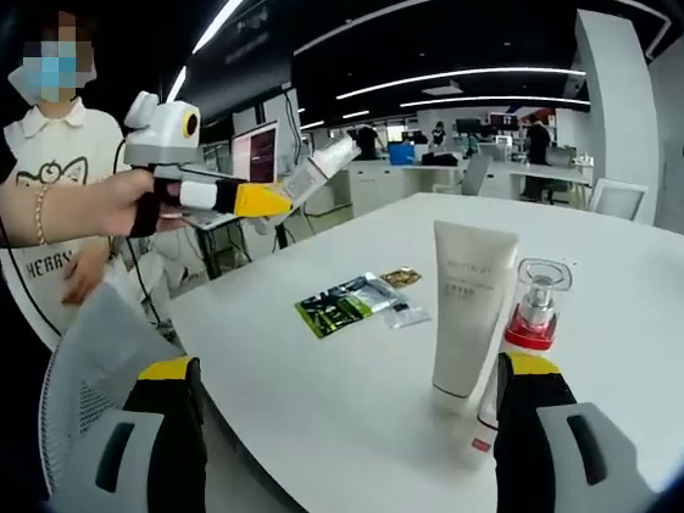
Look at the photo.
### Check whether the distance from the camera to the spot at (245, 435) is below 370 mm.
yes

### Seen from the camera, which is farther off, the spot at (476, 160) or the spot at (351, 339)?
the spot at (476, 160)

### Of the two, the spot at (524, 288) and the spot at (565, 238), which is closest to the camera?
the spot at (524, 288)

